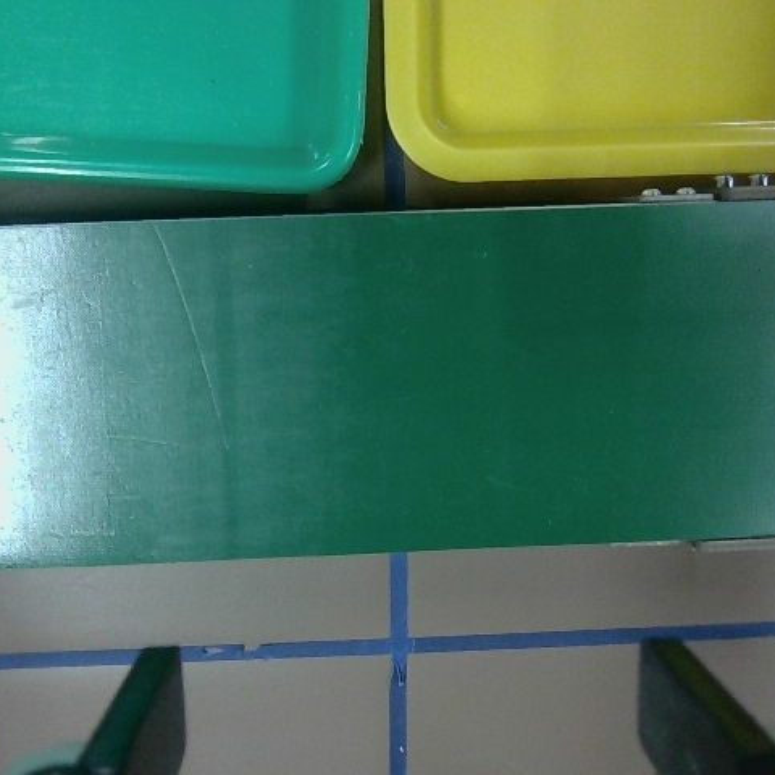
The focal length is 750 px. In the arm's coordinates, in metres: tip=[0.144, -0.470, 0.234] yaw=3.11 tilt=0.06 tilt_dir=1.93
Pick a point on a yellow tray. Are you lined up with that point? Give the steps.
Yellow tray: at (624, 99)
Spot straight below the gripper: (369, 455)
Offset right in the image ≈ 0.128 m
Offset up in the image ≈ 0.157 m
Image right, in the arm's axes = (cos(yaw), sin(yaw)) = (cos(3.11), sin(3.11)) = (-1.000, 0.032)
Image up, in the arm's axes = (-sin(yaw), cos(yaw)) = (-0.032, -1.000)
Move = offset right × image right + offset up × image up = 0.128 × (-1.000, 0.032) + 0.157 × (-0.032, -1.000) = (-0.133, -0.153) m
Target = tip + move = (0.144, -0.470) + (-0.133, -0.153) = (0.011, -0.623) m
Distance to move = √((-0.133)² + (-0.153)²) = 0.203 m
Lined up (within 0.02 m)? 0.203 ≥ 0.02, so no
